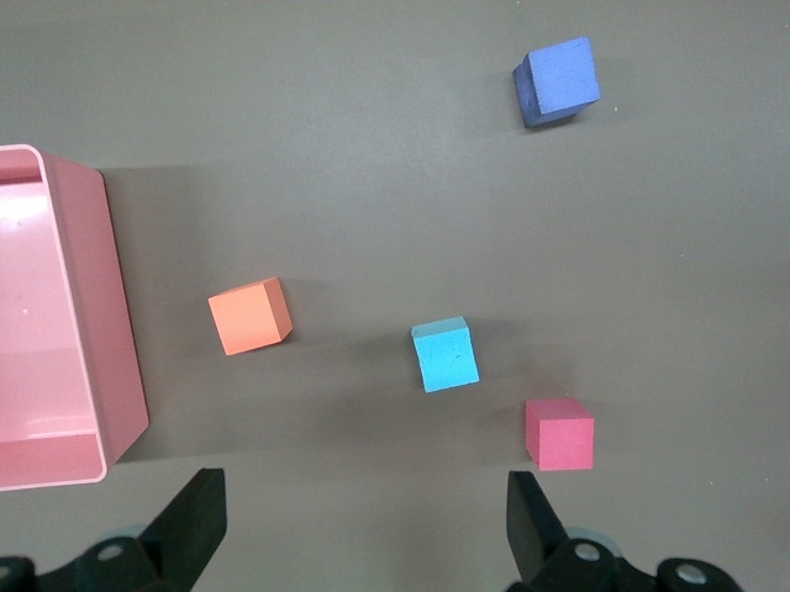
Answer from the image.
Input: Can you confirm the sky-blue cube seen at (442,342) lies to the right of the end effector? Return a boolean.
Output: True
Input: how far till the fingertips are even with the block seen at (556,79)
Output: ~30.8 cm.
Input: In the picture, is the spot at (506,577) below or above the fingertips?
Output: Below.
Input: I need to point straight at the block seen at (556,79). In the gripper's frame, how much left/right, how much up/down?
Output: 15.8 cm to the right, 24.6 cm up.
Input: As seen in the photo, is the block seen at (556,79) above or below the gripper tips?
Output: Above.
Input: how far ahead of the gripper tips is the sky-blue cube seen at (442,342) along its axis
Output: ~32.5 cm.
